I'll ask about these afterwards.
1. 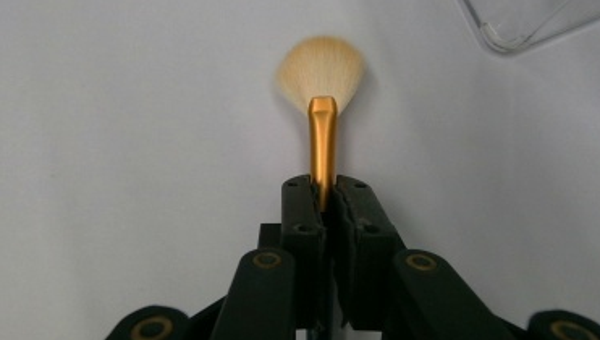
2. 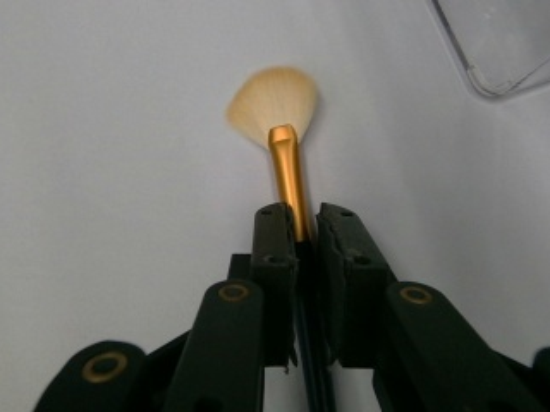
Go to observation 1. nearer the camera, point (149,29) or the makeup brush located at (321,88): makeup brush located at (321,88)
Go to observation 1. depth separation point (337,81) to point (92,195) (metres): 0.022
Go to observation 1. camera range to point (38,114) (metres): 0.127
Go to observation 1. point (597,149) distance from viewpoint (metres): 0.113
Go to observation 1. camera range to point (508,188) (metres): 0.112
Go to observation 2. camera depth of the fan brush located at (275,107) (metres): 0.116
